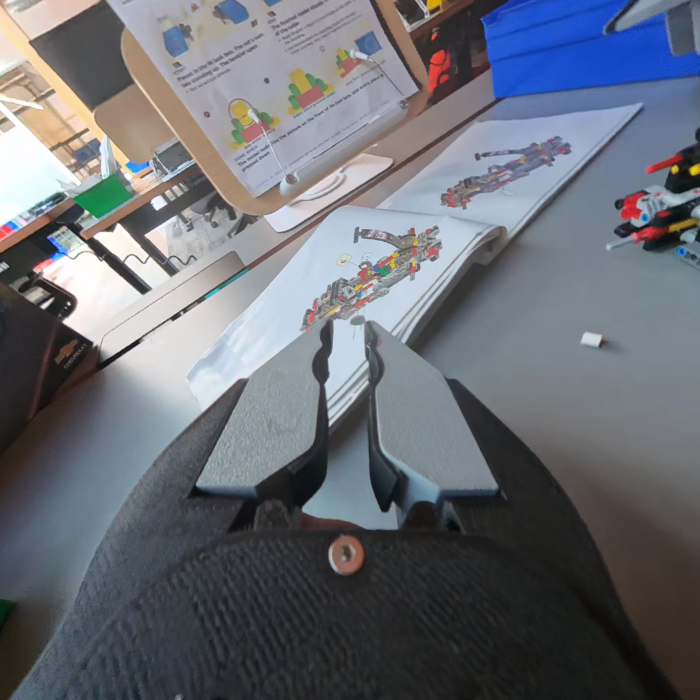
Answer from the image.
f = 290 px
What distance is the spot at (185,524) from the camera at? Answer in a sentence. It's roughly 0.058 m from the lens.
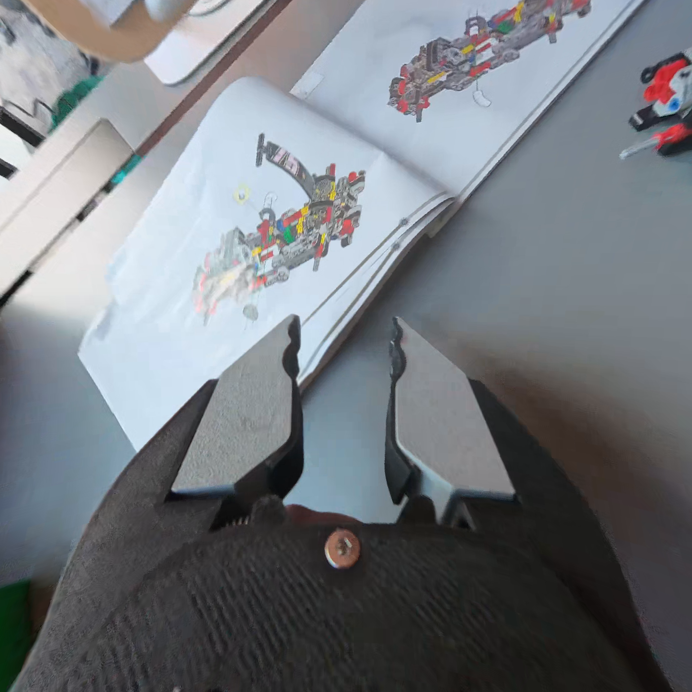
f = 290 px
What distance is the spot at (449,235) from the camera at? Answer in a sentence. It's roughly 0.186 m from the lens.
